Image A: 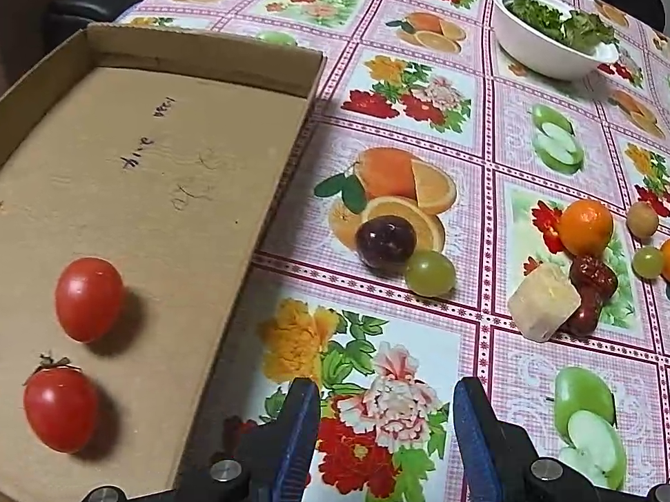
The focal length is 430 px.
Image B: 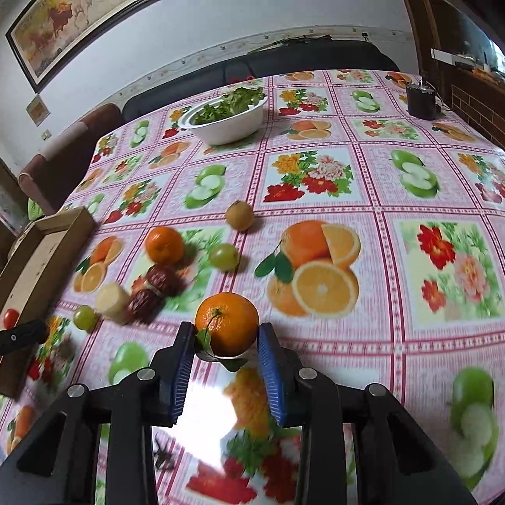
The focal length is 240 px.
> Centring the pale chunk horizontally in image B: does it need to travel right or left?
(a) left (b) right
b
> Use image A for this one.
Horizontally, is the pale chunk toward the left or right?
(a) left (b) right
b
